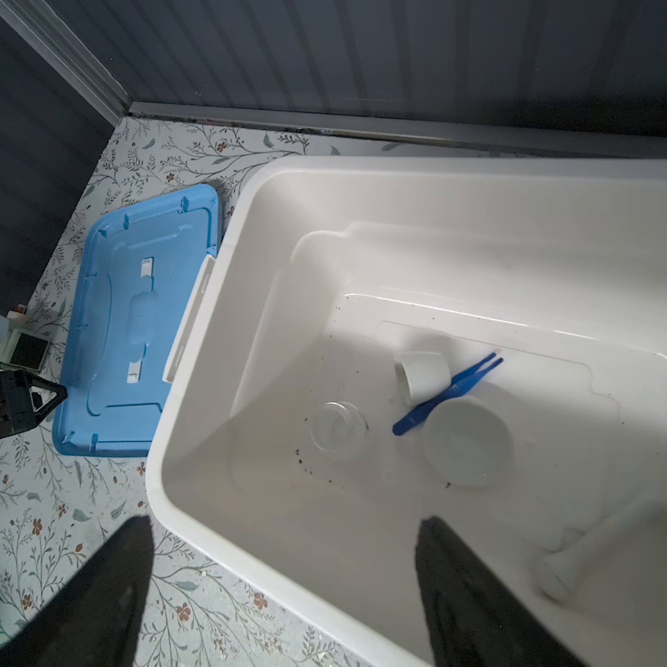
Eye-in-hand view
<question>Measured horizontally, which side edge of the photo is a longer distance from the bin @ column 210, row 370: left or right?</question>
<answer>Right.</answer>
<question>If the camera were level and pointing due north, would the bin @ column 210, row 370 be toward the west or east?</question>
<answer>West.</answer>
